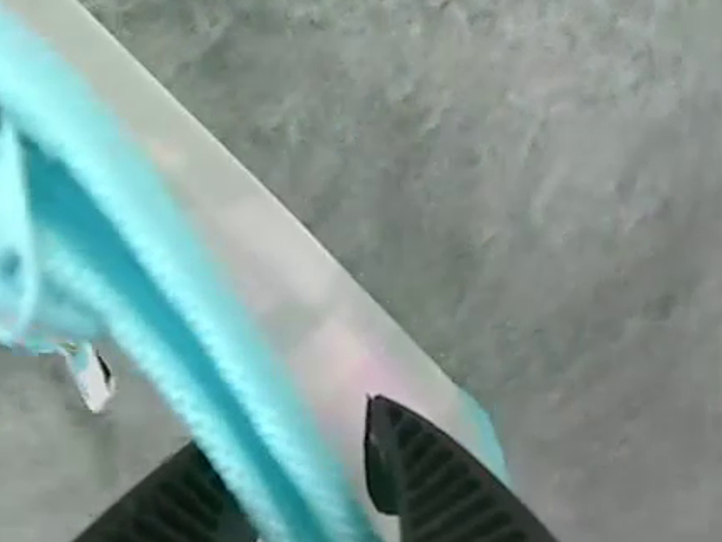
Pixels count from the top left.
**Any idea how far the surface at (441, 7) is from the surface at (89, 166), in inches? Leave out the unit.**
5.1

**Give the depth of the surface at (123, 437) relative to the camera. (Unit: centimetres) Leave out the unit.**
21.8

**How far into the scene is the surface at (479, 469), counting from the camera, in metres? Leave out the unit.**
0.110

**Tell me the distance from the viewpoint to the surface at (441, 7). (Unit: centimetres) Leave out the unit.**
20.2

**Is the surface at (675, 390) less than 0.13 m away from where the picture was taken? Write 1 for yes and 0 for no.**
0

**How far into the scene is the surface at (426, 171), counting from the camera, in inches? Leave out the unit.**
8.3

